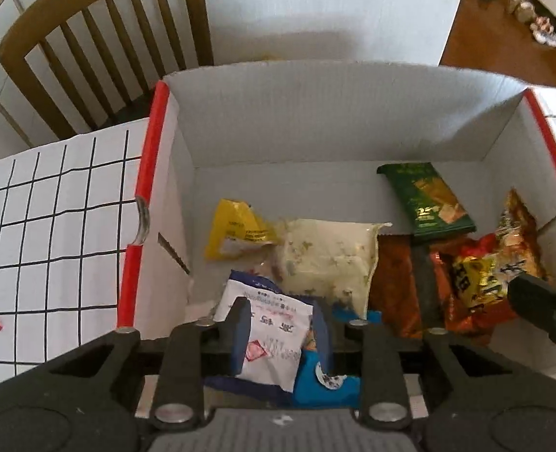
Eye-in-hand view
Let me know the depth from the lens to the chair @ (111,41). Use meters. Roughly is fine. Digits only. 0.66
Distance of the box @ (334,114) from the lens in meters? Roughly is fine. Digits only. 0.26
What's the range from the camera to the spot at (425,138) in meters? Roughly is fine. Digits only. 0.28
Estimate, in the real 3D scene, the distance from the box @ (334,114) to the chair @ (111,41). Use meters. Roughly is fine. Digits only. 0.65
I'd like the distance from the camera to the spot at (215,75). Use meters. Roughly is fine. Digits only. 0.22
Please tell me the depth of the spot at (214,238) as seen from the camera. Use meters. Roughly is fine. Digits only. 0.25
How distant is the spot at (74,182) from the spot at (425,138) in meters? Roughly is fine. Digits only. 0.33
